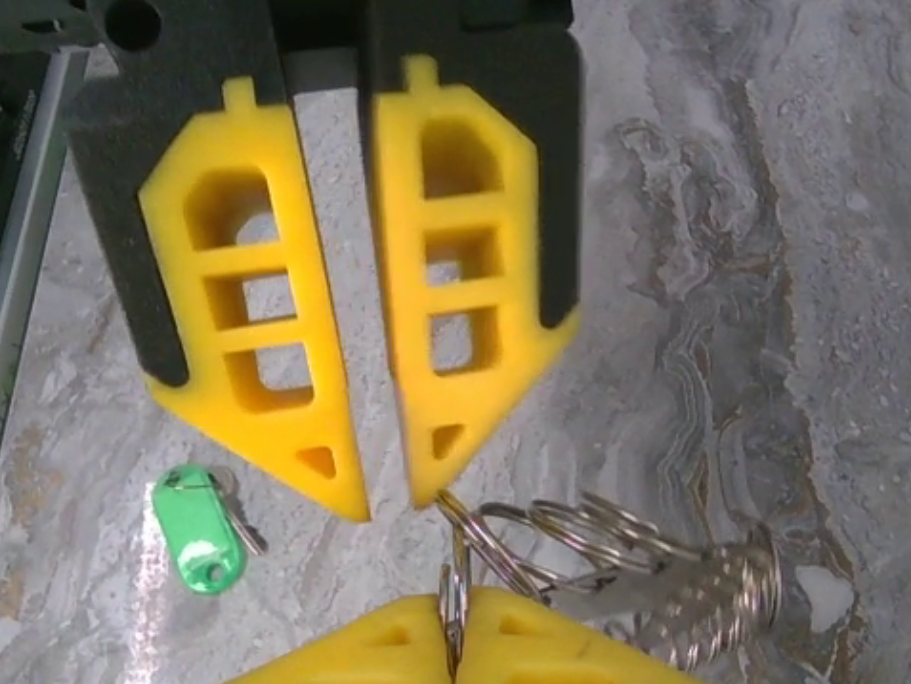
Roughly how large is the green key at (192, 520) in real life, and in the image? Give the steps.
Real size ≈ 4.6 cm
Edges: (162, 478), (235, 581)
Size in pixels = √((235 - 162)² + (581 - 478)²) = 126 px
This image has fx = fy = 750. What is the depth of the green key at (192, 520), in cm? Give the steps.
Depth = focal length · real size / size in pixels = 750 · 4.6 / 126 = 27.4 cm
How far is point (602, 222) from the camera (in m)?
0.330
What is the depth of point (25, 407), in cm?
29.1
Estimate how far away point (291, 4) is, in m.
0.101
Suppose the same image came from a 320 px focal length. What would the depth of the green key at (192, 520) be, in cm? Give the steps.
Depth = focal length · real size / size in pixels = 320 · 4.6 / 126 = 11.7 cm
